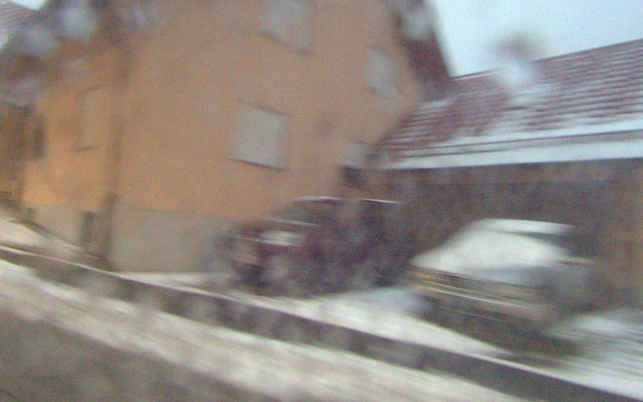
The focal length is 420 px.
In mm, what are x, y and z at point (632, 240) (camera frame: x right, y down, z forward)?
(5747, 712, 8353)

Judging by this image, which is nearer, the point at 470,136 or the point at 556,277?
the point at 556,277

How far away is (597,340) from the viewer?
6102 mm

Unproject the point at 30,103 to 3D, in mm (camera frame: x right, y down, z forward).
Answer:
(-8042, -2606, 11193)

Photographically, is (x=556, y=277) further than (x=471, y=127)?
No

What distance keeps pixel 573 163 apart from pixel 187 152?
730 centimetres

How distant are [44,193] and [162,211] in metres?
4.79

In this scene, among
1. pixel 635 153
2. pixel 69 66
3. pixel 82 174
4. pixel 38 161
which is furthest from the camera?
pixel 38 161

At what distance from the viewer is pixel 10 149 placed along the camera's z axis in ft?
40.7

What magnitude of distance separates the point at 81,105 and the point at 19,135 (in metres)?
4.36

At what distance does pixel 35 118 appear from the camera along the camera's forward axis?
1118cm

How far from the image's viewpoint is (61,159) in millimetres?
9274

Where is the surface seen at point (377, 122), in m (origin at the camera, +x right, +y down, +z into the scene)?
(1.57, -2.17, 12.36)

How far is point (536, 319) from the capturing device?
5.46 metres

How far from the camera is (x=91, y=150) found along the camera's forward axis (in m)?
8.14

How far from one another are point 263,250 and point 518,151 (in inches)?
232

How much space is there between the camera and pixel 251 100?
8805 millimetres

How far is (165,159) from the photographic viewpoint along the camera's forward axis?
24.0ft

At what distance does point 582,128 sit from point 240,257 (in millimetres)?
7299

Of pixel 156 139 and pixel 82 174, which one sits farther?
pixel 82 174

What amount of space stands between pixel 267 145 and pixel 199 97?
189 centimetres

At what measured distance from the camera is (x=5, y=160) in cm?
1231

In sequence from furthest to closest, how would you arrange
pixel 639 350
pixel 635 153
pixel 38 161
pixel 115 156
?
pixel 38 161
pixel 635 153
pixel 115 156
pixel 639 350
